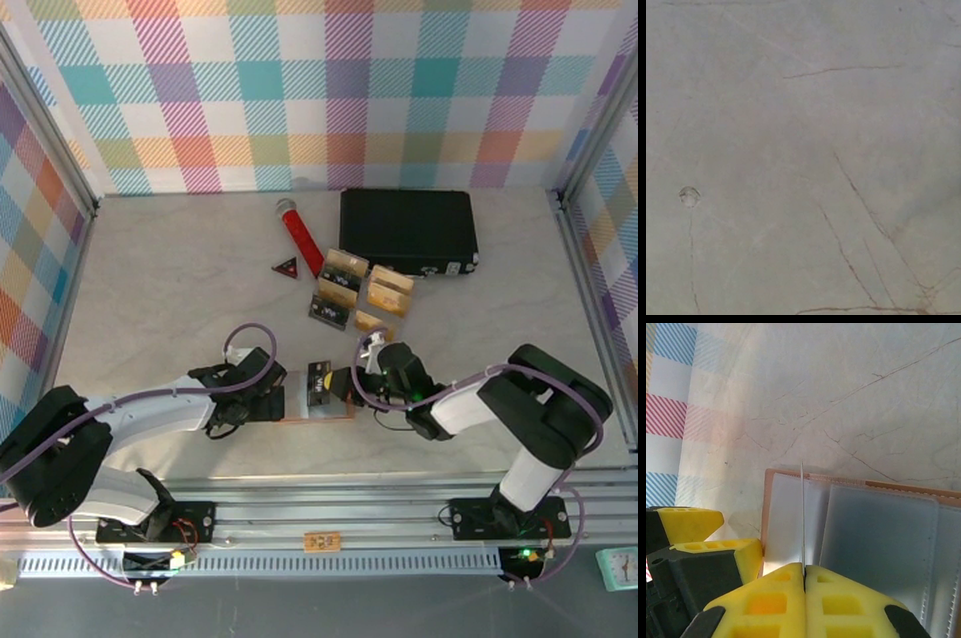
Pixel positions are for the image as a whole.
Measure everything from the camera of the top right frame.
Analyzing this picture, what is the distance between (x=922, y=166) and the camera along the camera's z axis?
0.320ft

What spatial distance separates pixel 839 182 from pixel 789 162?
0.011 metres

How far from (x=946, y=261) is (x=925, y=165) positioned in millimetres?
21

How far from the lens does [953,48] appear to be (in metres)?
0.098

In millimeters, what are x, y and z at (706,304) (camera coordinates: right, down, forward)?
(-20, 31, 94)

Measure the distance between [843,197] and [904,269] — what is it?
0.065ft

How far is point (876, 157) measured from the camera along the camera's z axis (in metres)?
0.097

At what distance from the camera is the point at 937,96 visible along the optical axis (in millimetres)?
98

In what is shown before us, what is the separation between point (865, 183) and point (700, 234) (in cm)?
3.6

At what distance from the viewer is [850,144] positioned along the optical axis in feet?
0.317

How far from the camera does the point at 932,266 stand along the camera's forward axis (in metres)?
0.097

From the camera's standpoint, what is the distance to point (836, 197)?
0.315 feet

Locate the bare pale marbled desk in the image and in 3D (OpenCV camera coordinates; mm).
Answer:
(693,78), at (-23, -16, 95)

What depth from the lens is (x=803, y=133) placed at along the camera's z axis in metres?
0.096

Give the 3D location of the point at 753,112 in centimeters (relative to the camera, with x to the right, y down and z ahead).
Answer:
(-1.0, -0.9, 9.5)
